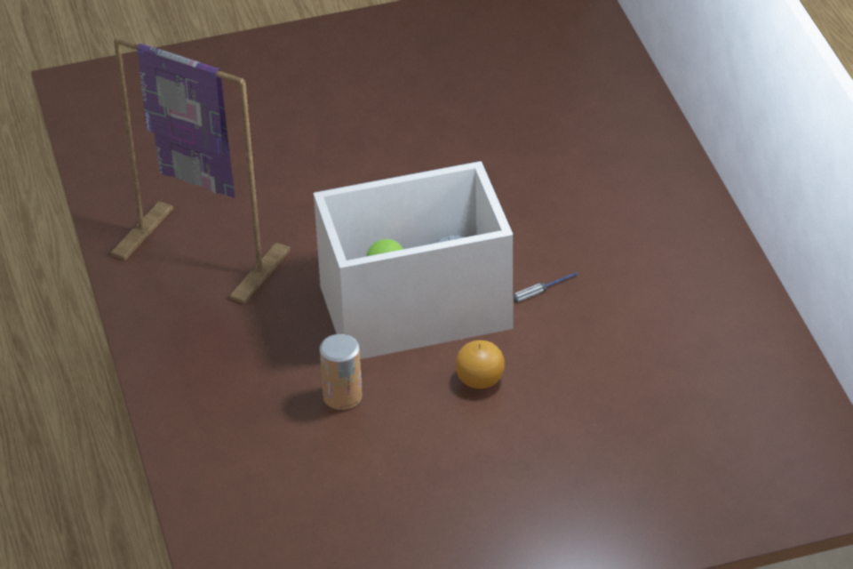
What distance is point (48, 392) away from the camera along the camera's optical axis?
5.593m

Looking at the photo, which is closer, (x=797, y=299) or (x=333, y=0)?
(x=797, y=299)

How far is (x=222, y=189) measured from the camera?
14.937 feet

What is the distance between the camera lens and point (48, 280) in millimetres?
5859

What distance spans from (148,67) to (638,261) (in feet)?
3.093

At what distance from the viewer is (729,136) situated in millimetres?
4697

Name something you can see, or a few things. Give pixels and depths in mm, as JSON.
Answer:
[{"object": "can", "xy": [340, 372], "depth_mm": 4308}]

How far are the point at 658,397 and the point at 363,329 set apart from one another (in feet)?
1.695

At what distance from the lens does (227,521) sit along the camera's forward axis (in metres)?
4.194

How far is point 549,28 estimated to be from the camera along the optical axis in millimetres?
5148

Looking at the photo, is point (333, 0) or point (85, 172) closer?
point (85, 172)

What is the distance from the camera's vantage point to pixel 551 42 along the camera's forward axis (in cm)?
511.4

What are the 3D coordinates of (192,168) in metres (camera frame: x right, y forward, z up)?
(-0.414, 4.554, 0.205)

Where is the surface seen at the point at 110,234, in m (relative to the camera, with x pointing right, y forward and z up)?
(-0.579, 4.723, 0.092)

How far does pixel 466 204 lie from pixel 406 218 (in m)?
0.109

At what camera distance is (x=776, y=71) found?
4378 mm

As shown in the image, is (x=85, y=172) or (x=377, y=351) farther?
(x=85, y=172)

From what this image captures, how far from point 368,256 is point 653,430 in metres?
0.584
